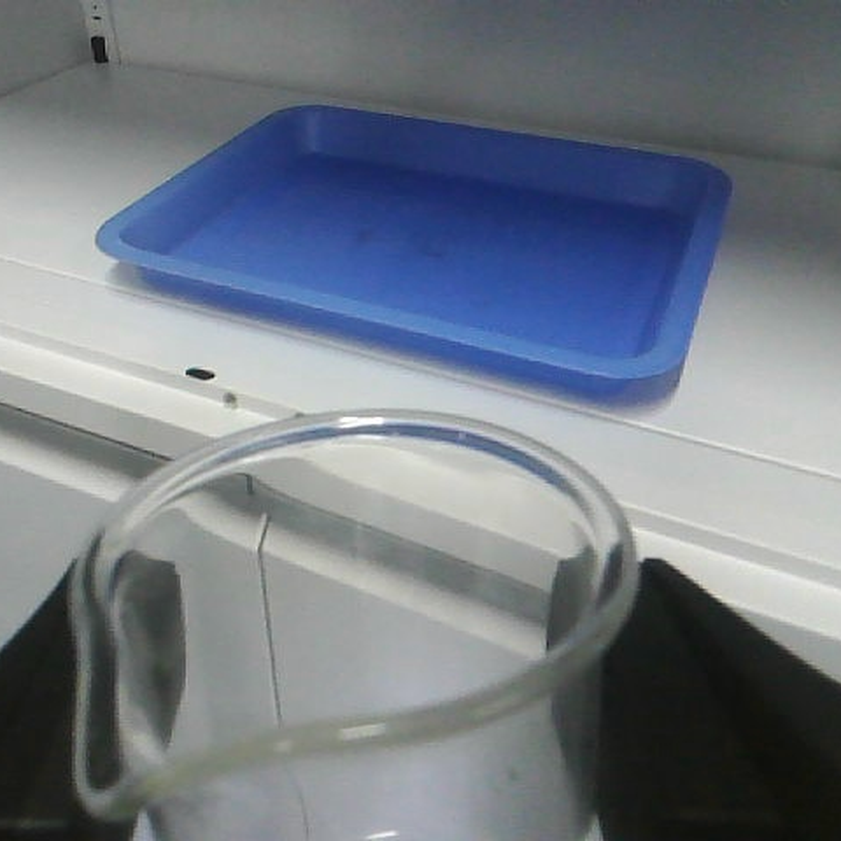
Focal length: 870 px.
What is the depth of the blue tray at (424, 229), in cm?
52.6
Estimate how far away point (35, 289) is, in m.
0.506
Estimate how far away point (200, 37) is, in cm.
80.9
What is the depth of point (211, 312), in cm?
48.4
